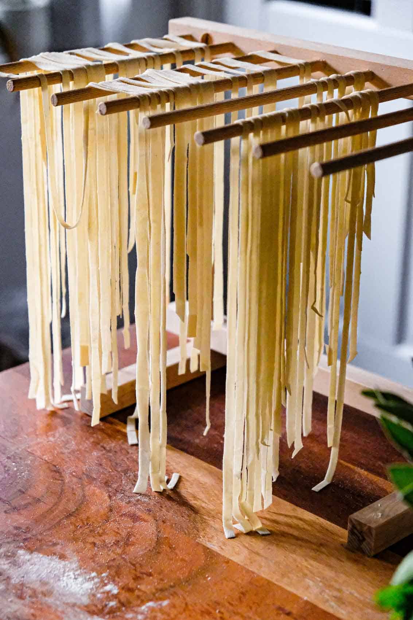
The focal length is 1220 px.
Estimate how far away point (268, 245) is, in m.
0.847
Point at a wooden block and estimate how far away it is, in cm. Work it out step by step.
Position in the image: (130, 381)
Edge pixels: (81, 406), (224, 355)
Apparent size = √((224 − 81)² + (406 − 355)²) = 152 px
Physical size ≈ 13.9 cm
Depth = focal length × physical size ÷ apparent size = 1220 × 13.9 ÷ 152 = 111.6 cm
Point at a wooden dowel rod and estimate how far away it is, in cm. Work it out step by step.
Position in the image: (123, 107)
Edge pixels: (52, 105), (264, 60)
Apparent size = √((264 − 52)² + (105 − 60)²) = 217 px
Physical size ≈ 15.9 cm
Depth = focal length × physical size ÷ apparent size = 1220 × 15.9 ÷ 217 = 89.4 cm
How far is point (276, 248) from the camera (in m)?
0.851
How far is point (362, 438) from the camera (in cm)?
105.7
